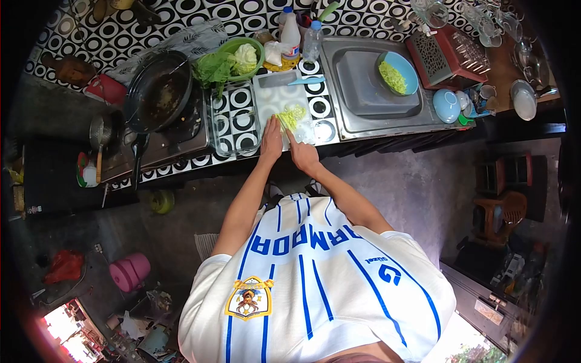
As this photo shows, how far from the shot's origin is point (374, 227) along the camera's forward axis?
0.386m

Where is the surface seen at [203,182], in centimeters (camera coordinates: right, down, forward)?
(-71.1, 5.8, 143.7)

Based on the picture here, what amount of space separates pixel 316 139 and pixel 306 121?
0.262 ft

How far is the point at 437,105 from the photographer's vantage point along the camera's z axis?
67.8 cm

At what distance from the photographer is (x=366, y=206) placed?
435 millimetres

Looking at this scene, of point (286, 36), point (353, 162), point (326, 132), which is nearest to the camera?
point (286, 36)

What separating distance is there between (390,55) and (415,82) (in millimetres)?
220

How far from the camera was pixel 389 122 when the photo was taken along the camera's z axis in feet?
2.298

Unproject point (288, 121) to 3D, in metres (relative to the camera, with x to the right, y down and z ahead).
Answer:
(-0.003, -0.206, 0.685)

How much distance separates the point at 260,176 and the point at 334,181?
209 mm

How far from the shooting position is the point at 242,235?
14.90 inches

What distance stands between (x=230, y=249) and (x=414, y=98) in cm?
91.4

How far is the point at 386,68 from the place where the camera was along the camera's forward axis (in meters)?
0.615

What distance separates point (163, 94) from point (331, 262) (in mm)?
755

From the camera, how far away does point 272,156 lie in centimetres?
58.6

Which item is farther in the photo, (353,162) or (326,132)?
(353,162)

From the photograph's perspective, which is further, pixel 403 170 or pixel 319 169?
pixel 403 170

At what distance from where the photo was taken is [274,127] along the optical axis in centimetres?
64.6

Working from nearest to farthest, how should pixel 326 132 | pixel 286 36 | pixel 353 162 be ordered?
pixel 286 36 < pixel 326 132 < pixel 353 162

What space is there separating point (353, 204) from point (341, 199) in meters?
0.041

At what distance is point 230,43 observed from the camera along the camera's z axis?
59.4 centimetres

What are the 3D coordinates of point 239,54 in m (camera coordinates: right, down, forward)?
(-0.201, -0.489, 0.616)
